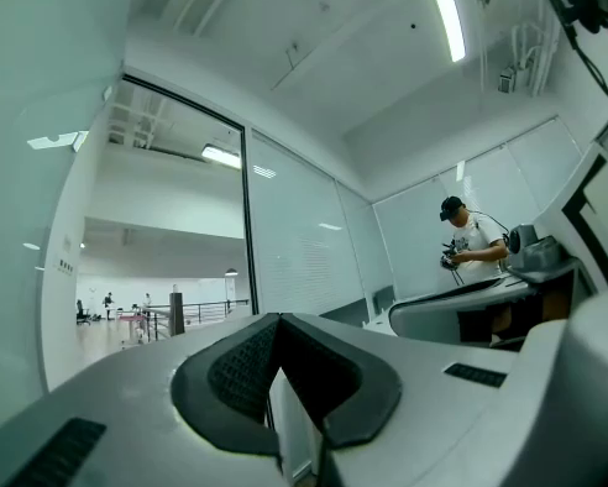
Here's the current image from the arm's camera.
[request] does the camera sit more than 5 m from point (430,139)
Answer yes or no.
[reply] No.
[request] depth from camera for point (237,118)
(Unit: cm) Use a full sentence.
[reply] Point (237,118) appears at a camera distance of 108.8 cm.
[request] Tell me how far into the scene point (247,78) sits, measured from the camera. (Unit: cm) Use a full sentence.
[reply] The range from the camera to point (247,78) is 135.7 cm.
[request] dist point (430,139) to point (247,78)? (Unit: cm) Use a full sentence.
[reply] Going straight from point (430,139) to point (247,78) covers 271.9 cm.
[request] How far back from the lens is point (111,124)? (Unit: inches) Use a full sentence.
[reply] The distance from the camera to point (111,124) is 48.8 in.
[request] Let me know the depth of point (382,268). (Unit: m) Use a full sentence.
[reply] Point (382,268) appears at a camera distance of 2.542 m.
